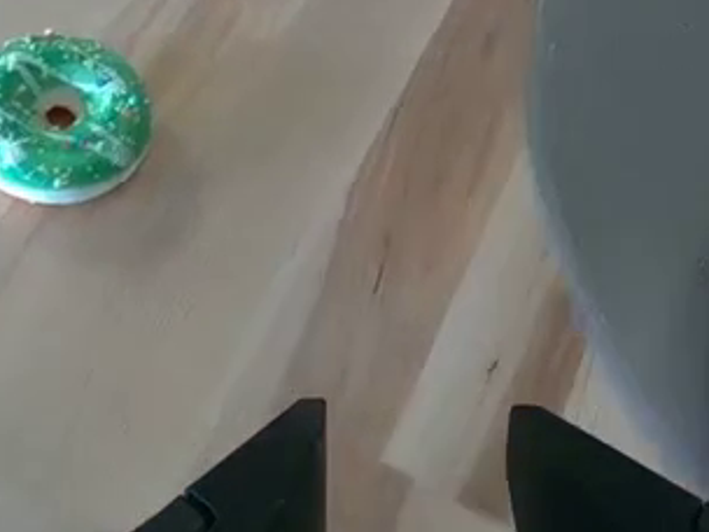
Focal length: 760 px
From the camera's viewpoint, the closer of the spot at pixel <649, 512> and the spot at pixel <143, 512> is the spot at pixel <649, 512>.
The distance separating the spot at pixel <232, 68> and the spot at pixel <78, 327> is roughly 94 millimeters.
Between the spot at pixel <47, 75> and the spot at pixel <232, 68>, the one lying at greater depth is the spot at pixel <232, 68>.
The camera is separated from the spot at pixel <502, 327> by 223 millimeters.
